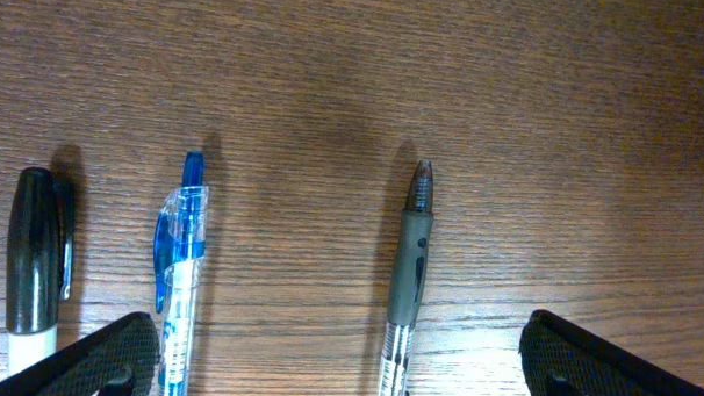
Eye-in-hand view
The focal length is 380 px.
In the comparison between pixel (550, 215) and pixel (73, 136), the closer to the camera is pixel (73, 136).
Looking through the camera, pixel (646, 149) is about 14.2 centimeters away.
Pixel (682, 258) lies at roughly 15.2 centimeters from the camera.
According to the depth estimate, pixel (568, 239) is 14.4 centimeters from the camera.
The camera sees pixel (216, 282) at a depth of 12.9 centimeters.
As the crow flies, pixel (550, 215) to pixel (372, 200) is 6.8 centimeters.
